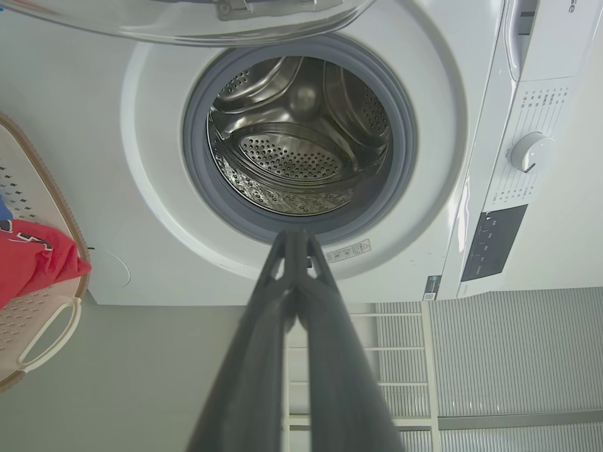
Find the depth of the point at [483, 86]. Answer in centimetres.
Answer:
38.1 cm, roughly.
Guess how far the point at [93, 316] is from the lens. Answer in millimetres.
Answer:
It's roughly 685 mm from the lens.
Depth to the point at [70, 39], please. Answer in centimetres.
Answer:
Estimated at 36.7 cm.
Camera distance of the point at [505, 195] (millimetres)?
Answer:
475 mm, roughly.
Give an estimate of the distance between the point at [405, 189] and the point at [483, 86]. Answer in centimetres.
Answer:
17.5 cm or so.
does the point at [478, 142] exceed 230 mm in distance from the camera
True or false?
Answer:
true
